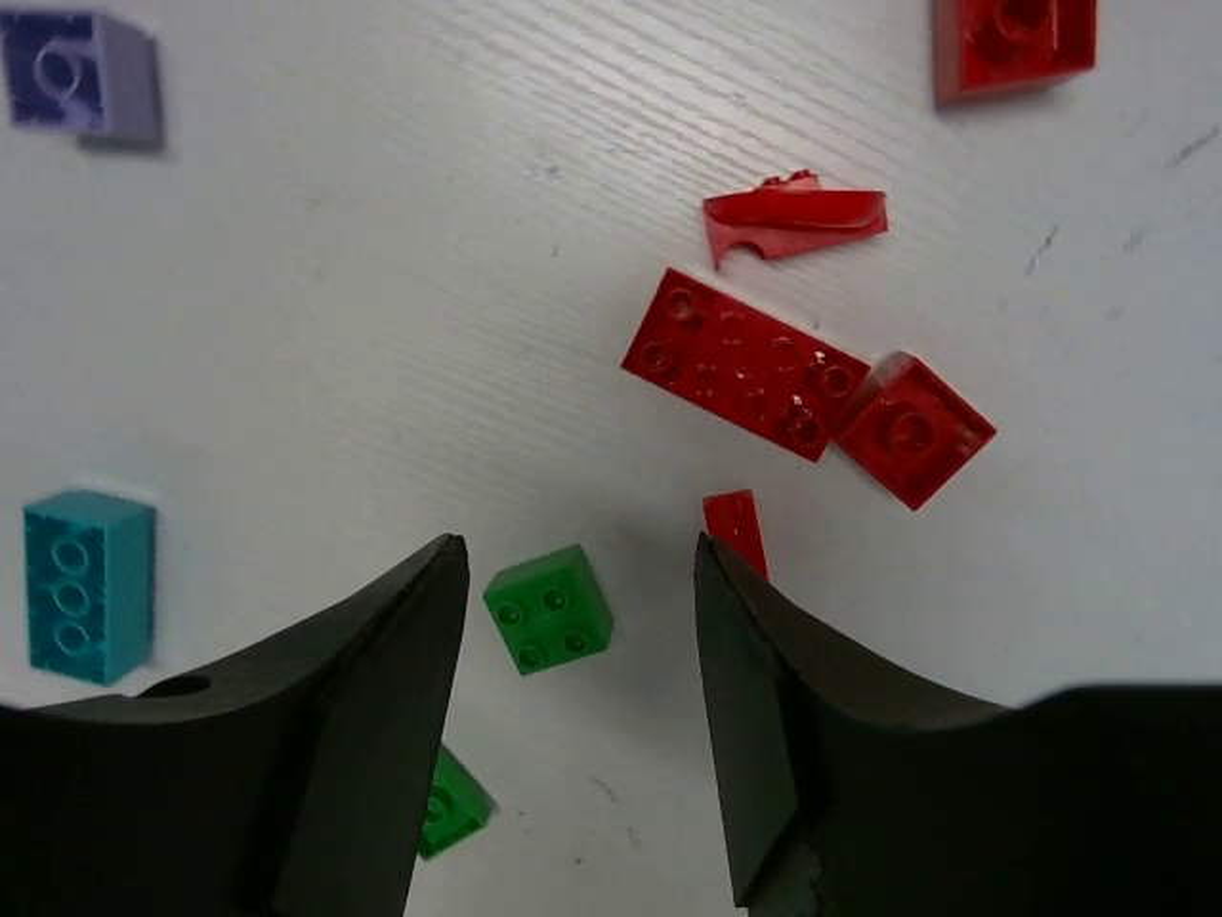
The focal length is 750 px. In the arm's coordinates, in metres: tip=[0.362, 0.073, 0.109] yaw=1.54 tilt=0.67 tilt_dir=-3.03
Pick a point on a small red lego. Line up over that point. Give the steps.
Small red lego: at (909, 430)
Spot straight below the gripper: (626, 454)
Gap right in the image: about 0.082 m
Gap up in the image: about 0.014 m
Image right, in the arm's axes = (cos(yaw), sin(yaw)) = (cos(1.54), sin(1.54)) = (0.031, 1.000)
Image up, in the arm's axes = (-sin(yaw), cos(yaw)) = (-1.000, 0.031)
Move = gap right * image right + gap up * image up = 0.082 * (0.031, 1.000) + 0.014 * (-1.000, 0.031) = (-0.011, 0.082) m
Target = tip + move = (0.362, 0.073) + (-0.011, 0.082) = (0.351, 0.155) m
Distance to move = sqrt((-0.011)^2 + 0.082^2) = 0.083 m
Lined up before the move (within 0.02 m)? 0.083 >= 0.02, so no
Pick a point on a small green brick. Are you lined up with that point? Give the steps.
Small green brick: at (548, 610)
Spot straight below the gripper: (626, 454)
Gap right in the image: about -0.022 m
Gap up in the image: about -0.047 m
Image right, in the arm's axes = (cos(yaw), sin(yaw)) = (cos(1.54), sin(1.54)) = (0.031, 1.000)
Image up, in the arm's axes = (-sin(yaw), cos(yaw)) = (-1.000, 0.031)
Move = gap right * image right + gap up * image up = -0.022 * (0.031, 1.000) + (-0.047) * (-1.000, 0.031) = (0.046, -0.023) m
Target = tip + move = (0.362, 0.073) + (0.046, -0.023) = (0.408, 0.050) m
Distance to move = sqrt(0.046^2 + (-0.023)^2) = 0.051 m
Lined up (within 0.02 m)? 0.051 >= 0.02, so no
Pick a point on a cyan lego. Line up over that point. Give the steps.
Cyan lego: at (86, 535)
Spot straight below the gripper: (626, 454)
Gap right in the image: about -0.180 m
Gap up in the image: about -0.030 m
Image right, in the arm's axes = (cos(yaw), sin(yaw)) = (cos(1.54), sin(1.54)) = (0.031, 1.000)
Image up, in the arm's axes = (-sin(yaw), cos(yaw)) = (-1.000, 0.031)
Move = gap right * image right + gap up * image up = -0.180 * (0.031, 1.000) + (-0.030) * (-1.000, 0.031) = (0.024, -0.181) m
Target = tip + move = (0.362, 0.073) + (0.024, -0.181) = (0.386, -0.108) m
Distance to move = sqrt(0.024^2 + (-0.181)^2) = 0.183 m
Lined up before the move (within 0.02 m)? 0.183 >= 0.02, so no
